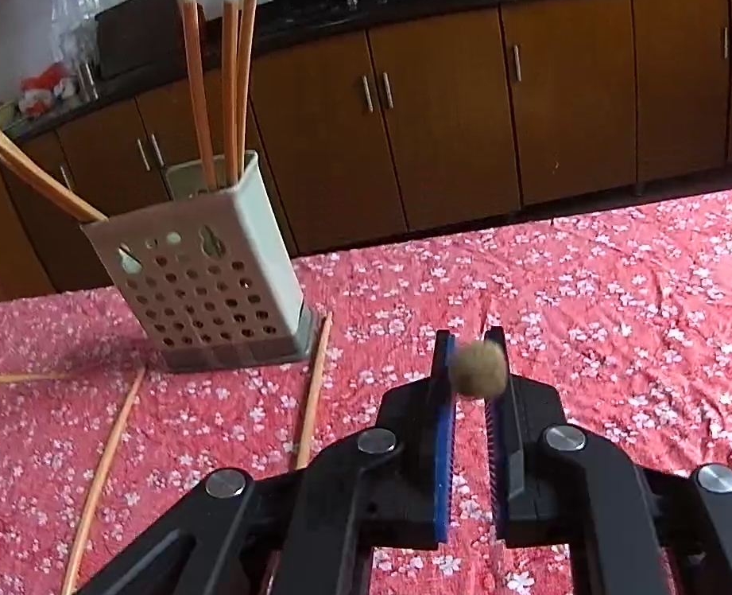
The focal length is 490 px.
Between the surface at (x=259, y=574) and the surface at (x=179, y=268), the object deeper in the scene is the surface at (x=179, y=268).
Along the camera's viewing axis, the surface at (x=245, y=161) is 31.8 cm out.
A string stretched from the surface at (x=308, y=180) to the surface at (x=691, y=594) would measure 154.2 cm.
